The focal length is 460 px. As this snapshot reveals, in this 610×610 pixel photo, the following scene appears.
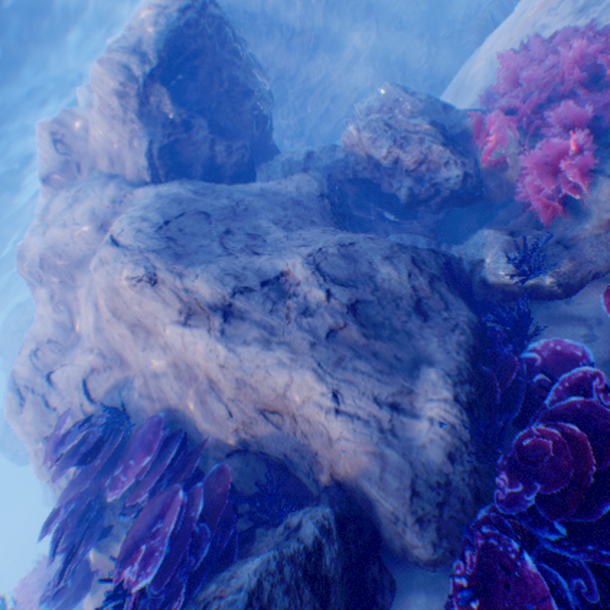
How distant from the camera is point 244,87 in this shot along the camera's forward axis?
30.6 ft

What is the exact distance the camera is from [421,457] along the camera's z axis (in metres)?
4.31

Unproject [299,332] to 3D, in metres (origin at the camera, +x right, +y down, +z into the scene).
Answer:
(-0.06, 0.27, 5.10)

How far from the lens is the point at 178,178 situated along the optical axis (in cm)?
839

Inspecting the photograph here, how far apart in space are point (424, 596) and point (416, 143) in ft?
19.9

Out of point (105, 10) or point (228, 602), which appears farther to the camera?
point (105, 10)

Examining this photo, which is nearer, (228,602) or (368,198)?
(228,602)

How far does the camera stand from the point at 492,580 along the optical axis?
2998 mm

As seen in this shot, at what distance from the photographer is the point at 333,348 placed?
4994mm

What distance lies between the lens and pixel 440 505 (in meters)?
4.23

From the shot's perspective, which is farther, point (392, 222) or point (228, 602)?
point (392, 222)

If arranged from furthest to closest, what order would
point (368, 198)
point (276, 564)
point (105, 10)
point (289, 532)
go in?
point (105, 10) → point (368, 198) → point (289, 532) → point (276, 564)

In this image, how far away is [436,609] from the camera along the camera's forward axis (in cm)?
405

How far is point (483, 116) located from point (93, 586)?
9430 mm

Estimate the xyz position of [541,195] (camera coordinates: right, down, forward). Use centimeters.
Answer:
(311, -146, 593)

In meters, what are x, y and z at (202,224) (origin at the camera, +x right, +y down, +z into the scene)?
(-1.45, -1.17, 6.47)

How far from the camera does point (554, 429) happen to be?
353 cm

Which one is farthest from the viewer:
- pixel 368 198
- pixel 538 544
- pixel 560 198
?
pixel 368 198

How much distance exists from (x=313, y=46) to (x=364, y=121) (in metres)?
8.27

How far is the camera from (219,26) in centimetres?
848

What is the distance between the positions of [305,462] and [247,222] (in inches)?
130

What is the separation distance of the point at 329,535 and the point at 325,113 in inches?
563

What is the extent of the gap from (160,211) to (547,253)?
16.9 ft
